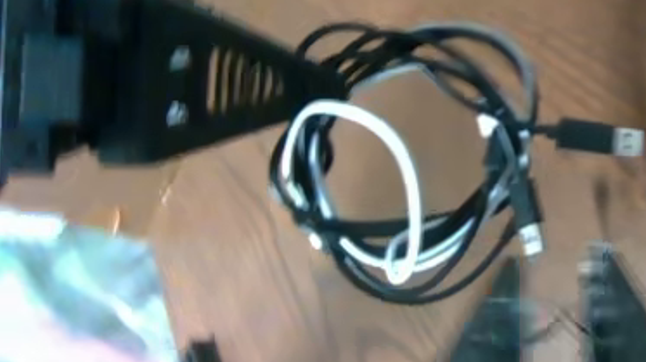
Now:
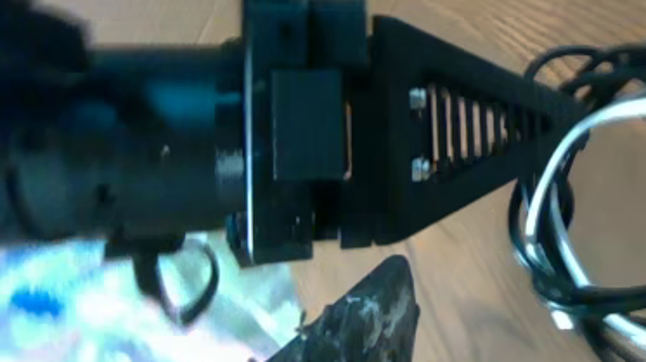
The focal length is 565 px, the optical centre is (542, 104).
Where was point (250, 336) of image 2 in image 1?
[110, 334]
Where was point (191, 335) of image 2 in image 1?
[39, 333]
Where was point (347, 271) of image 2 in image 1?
[210, 251]
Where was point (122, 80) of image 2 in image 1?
moved
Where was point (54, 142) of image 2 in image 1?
out of view
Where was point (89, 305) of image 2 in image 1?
out of view
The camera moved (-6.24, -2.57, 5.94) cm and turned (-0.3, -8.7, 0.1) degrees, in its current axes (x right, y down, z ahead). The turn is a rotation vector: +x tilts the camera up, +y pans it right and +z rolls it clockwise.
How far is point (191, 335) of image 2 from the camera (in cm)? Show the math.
Same point in image 1: (39, 333)
Lens distortion: small
Without the rotation = (39, 333) rotated by (0.3, 8.7, -0.1) degrees = (176, 305)
Shift in y = 305 - 335 = -30 px
Pixels from centre = 305 - 104 = 201 px
Depth = (focal length * move down - pixels from centre * move ahead) / shift = (565 * (-2.57) - 201 * 5.94) / (-30) = (-1452.05 - 1193.94) / (-30) = -2645.99 / (-30) = 88.2 cm
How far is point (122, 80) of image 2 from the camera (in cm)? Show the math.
Same point in image 1: it moved, so can't triangulate
Estimated depth ≈ 14.5 cm
